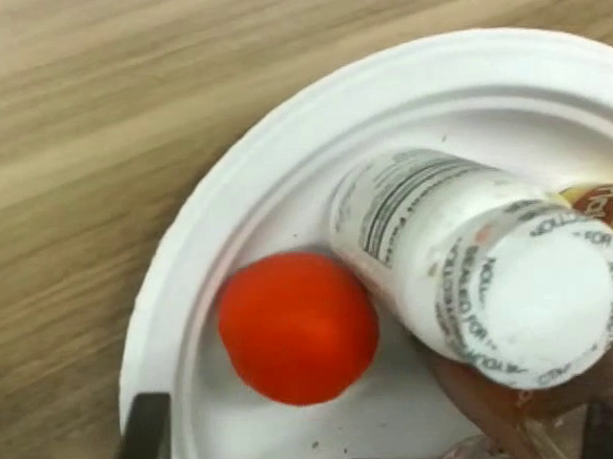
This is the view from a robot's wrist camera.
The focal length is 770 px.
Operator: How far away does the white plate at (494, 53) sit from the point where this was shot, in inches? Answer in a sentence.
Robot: From the lens, the white plate at (494, 53) is about 8.2 in away.
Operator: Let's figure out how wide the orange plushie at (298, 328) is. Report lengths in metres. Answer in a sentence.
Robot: Side to side, the width of the orange plushie at (298, 328) is about 0.042 m.
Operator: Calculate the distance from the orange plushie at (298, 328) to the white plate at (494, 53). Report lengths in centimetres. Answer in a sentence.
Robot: Between the orange plushie at (298, 328) and the white plate at (494, 53), the distance is 9.2 cm.
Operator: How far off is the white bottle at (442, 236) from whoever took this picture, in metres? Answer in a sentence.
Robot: The z-distance from the camera to the white bottle at (442, 236) is 0.168 m.
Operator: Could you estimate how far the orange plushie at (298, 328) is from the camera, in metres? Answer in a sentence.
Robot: Looking through the camera, the orange plushie at (298, 328) is about 0.199 m away.
